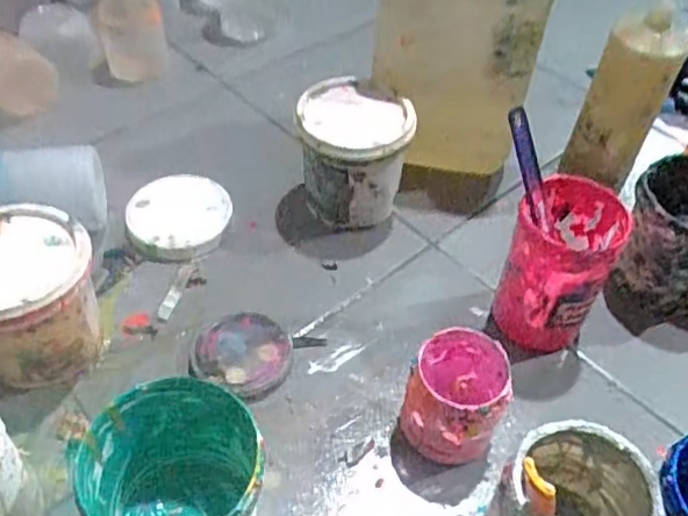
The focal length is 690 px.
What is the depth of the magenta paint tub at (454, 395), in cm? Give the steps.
Edge pixels: (454, 326), (454, 465)
True size ≈ 12.2 cm
Apparent size = 465 - 326 = 139 px
Depth = focal length · true size / apparent size = 690 · 12.2 / 139 = 60.6 cm
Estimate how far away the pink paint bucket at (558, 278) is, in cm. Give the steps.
Edge pixels: (600, 184), (511, 362)
True size ≈ 19.5 cm
Apparent size = √((600 - 511)² + (362 - 184)²) = 199 px
Depth = focal length · true size / apparent size = 690 · 19.5 / 199 = 67.6 cm
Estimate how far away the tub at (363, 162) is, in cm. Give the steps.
Edge pixels: (351, 75), (351, 229)
True size ≈ 17.4 cm
Apparent size = 229 - 75 = 154 px
Depth = focal length · true size / apparent size = 690 · 17.4 / 154 = 78.0 cm
